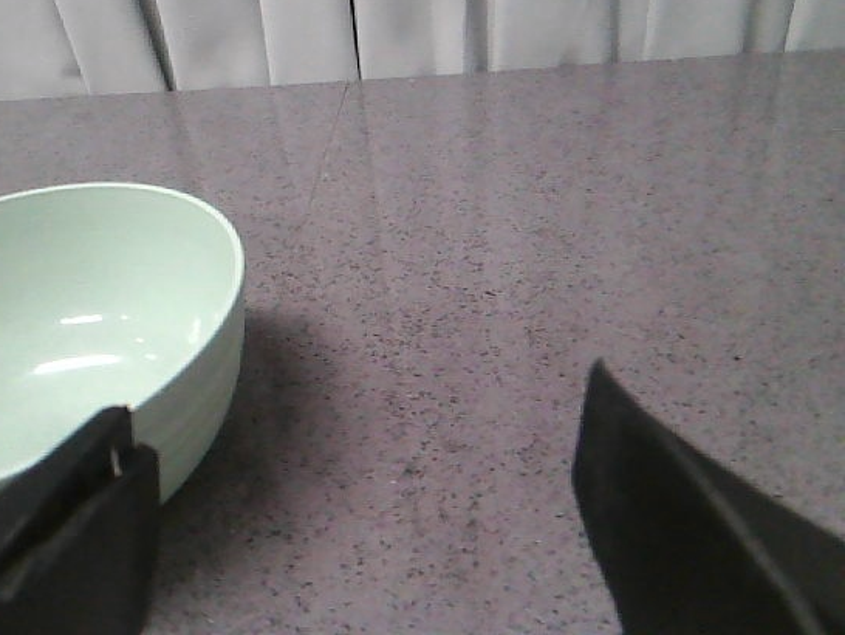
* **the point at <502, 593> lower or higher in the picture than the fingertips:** lower
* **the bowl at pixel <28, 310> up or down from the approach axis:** down
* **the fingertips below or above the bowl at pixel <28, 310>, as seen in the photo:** below
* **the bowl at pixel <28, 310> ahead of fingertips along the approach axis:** 258 millimeters
